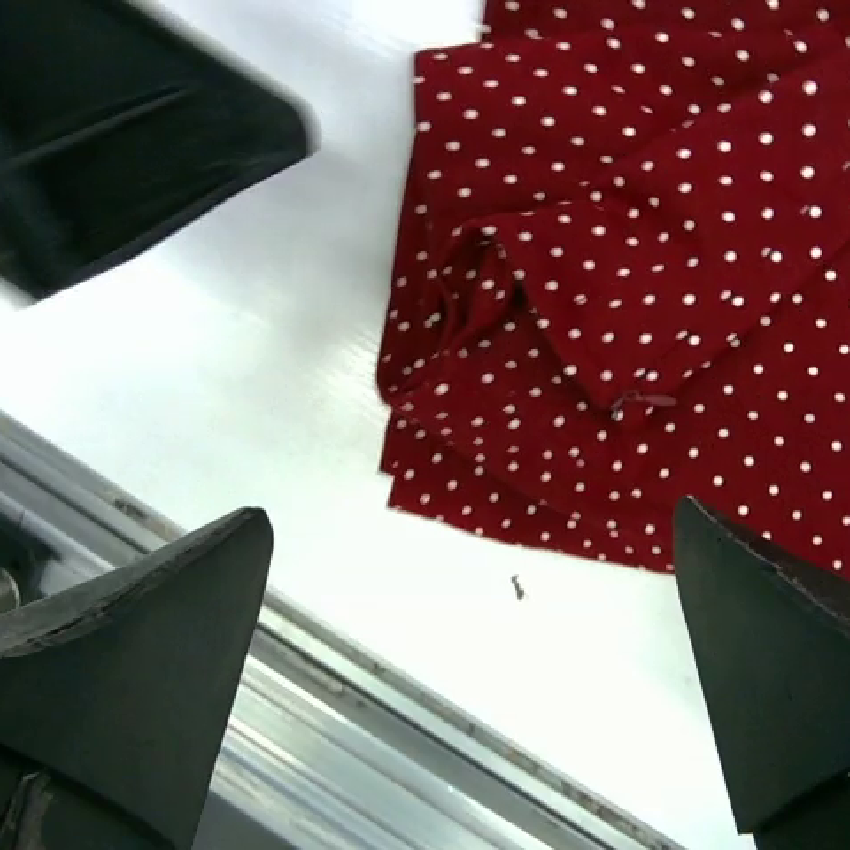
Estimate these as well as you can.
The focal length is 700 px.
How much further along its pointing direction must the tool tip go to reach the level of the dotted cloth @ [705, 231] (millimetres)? about 123 mm
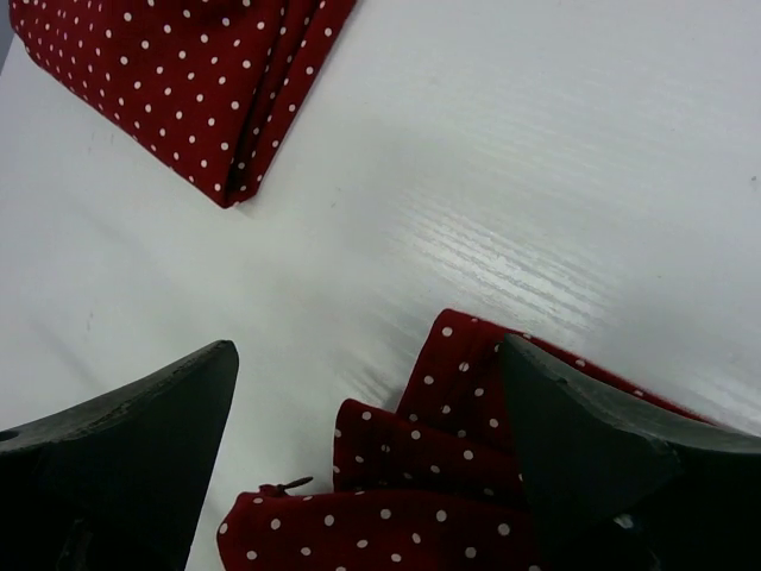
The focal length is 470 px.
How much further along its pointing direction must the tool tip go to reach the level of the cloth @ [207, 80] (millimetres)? about 128 mm
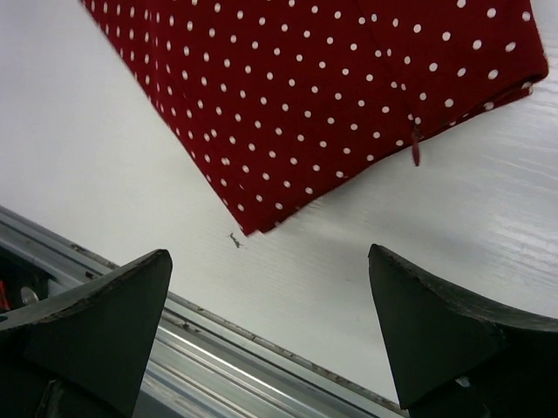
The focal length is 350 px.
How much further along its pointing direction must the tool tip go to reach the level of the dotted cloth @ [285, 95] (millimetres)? about 93 mm
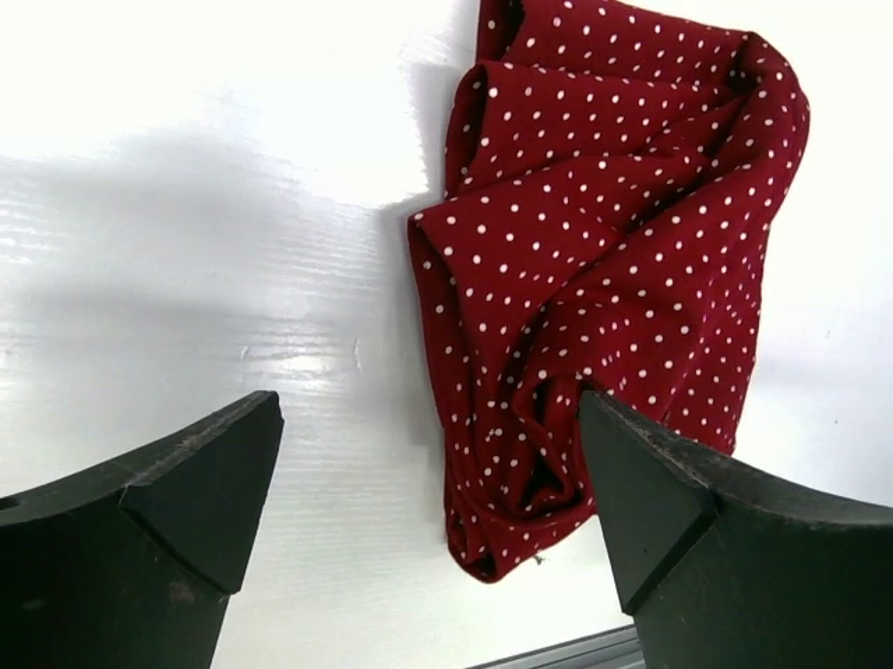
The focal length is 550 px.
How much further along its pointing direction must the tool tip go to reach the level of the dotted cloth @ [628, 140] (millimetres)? about 138 mm
